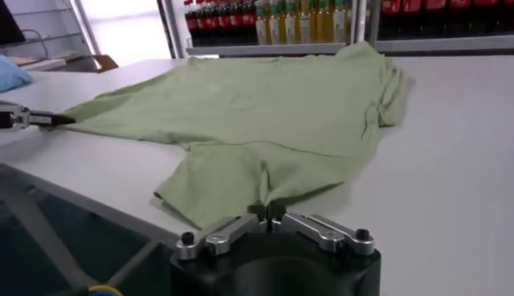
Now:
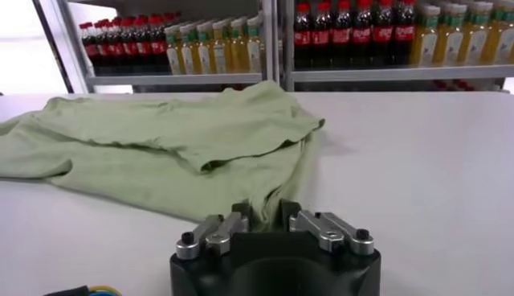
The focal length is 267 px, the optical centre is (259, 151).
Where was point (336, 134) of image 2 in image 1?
[423, 90]
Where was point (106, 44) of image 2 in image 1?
[204, 18]
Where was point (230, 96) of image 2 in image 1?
[323, 60]
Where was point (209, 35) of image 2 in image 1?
[296, 6]
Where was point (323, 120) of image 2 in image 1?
[411, 77]
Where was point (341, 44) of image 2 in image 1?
[435, 11]
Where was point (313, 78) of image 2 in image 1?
[399, 47]
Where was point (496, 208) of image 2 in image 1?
out of view
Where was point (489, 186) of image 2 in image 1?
out of view
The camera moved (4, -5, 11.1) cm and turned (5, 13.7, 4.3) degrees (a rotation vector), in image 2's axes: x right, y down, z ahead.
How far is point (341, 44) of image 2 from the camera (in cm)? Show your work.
In image 1: (435, 11)
Lens distortion: small
With the camera's turn undone = (435, 11) rotated by (-5, -13.7, -4.3) degrees = (342, 44)
Parallax in x = 342 − 341 = 1 px, too small to triangulate
Estimated depth ≈ 97.1 cm
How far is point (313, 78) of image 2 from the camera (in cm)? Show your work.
In image 1: (399, 47)
Lens distortion: small
With the camera's turn undone = (399, 47) rotated by (-5, -13.7, -4.3) degrees = (317, 74)
Parallax in x = 317 − 313 = 4 px, too small to triangulate
Estimated depth ≈ 101.5 cm
